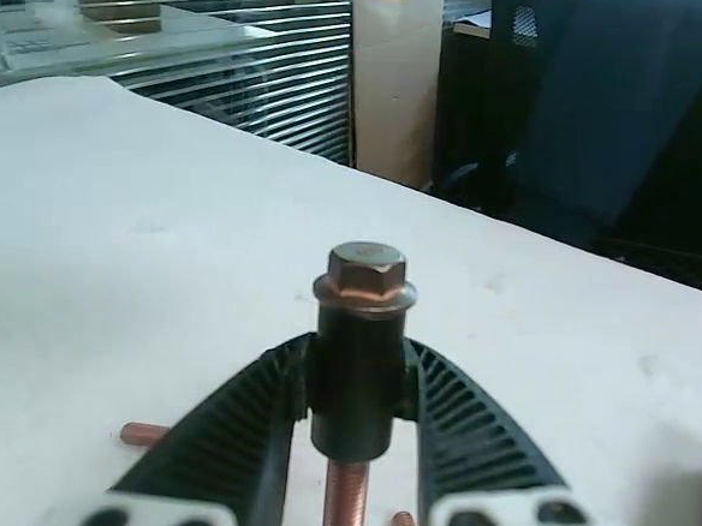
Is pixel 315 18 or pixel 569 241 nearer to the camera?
pixel 569 241

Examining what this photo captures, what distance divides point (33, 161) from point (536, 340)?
1.609 feet

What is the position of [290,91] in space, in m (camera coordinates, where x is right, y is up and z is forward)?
(-0.119, 0.338, 1.077)

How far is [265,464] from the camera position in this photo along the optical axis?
0.090 metres

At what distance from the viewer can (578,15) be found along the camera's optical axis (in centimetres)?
45.0

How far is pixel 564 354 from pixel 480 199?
386mm

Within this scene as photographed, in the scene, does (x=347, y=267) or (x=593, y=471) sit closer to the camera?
(x=347, y=267)

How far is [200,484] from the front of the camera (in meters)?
0.084

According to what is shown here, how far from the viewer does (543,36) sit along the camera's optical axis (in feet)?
1.602

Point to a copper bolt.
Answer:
(364, 278)

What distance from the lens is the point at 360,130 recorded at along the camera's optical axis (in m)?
1.215

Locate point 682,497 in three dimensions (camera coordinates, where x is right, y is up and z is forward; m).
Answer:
(0.164, -0.116, 0.262)

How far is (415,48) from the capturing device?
1.308 meters

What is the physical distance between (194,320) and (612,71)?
0.378 metres

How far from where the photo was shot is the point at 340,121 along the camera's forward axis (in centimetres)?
119.4

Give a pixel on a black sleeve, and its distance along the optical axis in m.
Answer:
(356, 390), 0.121 m

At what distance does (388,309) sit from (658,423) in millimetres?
267

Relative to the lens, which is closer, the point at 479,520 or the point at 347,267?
the point at 479,520

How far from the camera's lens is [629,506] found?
0.256 metres
